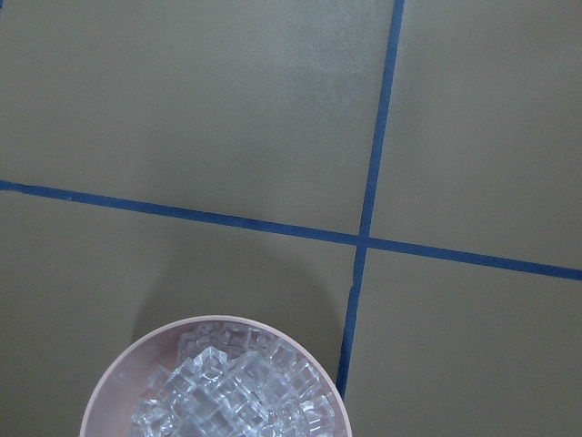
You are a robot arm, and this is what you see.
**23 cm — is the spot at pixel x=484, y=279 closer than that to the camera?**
no

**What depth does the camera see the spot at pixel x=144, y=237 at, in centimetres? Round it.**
about 41 cm

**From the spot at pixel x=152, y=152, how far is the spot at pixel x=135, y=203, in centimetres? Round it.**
about 5 cm

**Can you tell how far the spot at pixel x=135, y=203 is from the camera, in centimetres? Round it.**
about 41 cm

